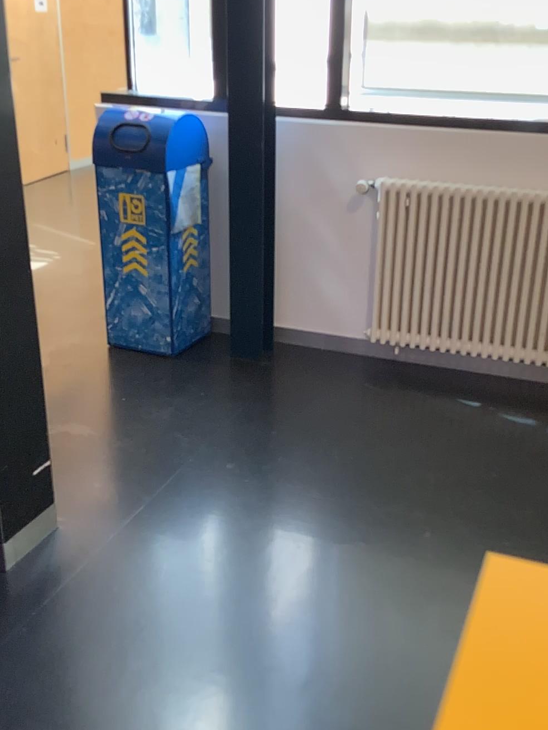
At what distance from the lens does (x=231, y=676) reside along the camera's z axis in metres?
2.19

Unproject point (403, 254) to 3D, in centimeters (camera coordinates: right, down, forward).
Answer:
(57, -49, 387)

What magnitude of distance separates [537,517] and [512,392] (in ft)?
3.22

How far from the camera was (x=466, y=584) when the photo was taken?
2518 millimetres

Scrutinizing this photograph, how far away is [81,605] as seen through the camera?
8.01 ft

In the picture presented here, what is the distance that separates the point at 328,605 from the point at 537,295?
6.12 ft

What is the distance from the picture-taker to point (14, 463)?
2.52 metres

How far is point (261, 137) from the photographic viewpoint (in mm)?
3690

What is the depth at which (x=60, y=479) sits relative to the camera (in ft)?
10.1

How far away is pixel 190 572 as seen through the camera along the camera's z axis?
2596mm

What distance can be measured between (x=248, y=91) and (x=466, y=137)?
92 centimetres

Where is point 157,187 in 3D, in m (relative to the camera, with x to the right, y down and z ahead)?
(-0.52, -0.78, 3.91)

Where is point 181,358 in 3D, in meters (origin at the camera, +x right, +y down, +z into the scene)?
(-0.42, -0.03, 4.09)

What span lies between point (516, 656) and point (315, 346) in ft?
10.9

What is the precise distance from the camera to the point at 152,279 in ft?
13.1

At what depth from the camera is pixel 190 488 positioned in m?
3.04

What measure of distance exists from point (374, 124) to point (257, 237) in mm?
702

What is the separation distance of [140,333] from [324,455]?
1238mm
